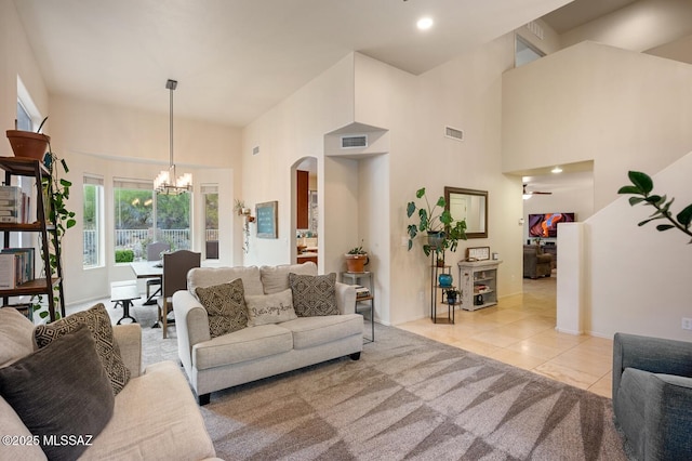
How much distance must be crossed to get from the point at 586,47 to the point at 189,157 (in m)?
7.20

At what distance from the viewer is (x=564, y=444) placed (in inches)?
80.4

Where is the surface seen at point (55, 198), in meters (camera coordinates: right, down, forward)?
(-2.57, -0.28, 2.95)

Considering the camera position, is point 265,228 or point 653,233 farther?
point 265,228

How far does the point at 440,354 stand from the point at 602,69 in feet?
16.4

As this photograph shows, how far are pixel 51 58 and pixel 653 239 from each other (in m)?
7.55

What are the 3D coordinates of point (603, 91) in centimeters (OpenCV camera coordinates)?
(391, -211, 505)

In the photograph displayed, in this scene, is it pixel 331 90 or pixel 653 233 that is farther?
pixel 331 90

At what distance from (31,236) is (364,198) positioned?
4.46m

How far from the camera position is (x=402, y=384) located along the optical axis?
2795 mm

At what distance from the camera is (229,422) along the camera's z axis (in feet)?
7.43

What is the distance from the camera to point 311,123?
5.04m

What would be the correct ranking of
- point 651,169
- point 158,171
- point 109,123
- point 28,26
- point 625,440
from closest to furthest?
1. point 625,440
2. point 28,26
3. point 651,169
4. point 109,123
5. point 158,171

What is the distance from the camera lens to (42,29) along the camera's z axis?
3627 millimetres

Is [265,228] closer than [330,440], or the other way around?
[330,440]

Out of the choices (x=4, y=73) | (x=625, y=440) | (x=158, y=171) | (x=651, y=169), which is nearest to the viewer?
(x=625, y=440)

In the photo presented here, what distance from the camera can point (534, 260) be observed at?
8602mm

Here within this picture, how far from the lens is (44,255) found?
2266 millimetres

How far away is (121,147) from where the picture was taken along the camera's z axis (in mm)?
5969

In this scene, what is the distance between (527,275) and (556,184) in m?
3.25

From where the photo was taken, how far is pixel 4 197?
2.16 meters

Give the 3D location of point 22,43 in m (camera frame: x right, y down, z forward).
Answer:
(-3.46, -1.99, 3.56)

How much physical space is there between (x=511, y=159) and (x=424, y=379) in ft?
15.7
